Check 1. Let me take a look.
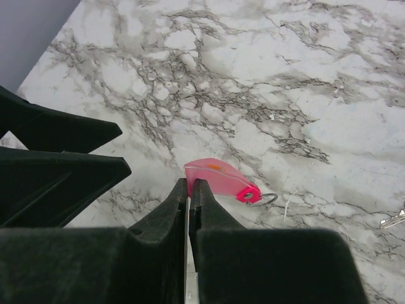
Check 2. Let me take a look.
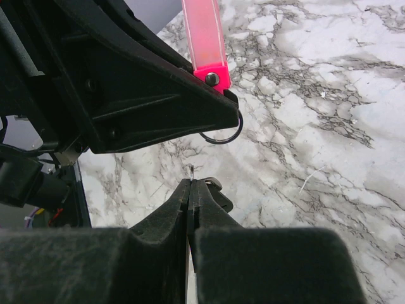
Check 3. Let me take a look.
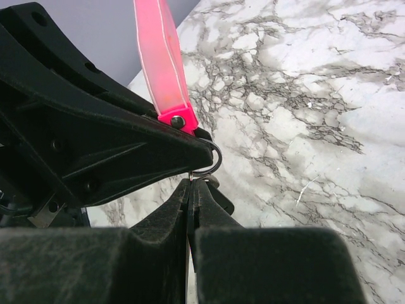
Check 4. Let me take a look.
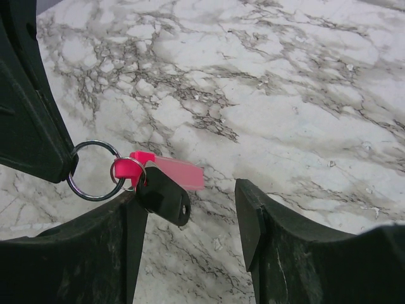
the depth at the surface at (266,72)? roughly 34.1 centimeters
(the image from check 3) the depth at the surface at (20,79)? roughly 10.1 centimeters
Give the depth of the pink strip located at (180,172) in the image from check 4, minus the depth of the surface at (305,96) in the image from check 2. -16.4 centimeters
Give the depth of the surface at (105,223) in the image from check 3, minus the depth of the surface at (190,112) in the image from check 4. 12.7 centimeters
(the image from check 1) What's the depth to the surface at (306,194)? roughly 29.6 centimeters
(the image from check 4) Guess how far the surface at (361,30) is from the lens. roughly 35.7 centimeters
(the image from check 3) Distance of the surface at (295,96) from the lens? roughly 33.9 centimeters
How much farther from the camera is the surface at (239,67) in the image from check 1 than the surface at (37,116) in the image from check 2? 24.4 centimeters
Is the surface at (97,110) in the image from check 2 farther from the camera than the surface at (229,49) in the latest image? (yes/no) no
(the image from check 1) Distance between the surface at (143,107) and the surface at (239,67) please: roughly 16.0 centimeters
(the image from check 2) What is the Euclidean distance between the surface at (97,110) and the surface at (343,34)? roughly 35.6 centimeters
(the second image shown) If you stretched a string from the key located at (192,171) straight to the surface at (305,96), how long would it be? roughly 18.4 centimeters
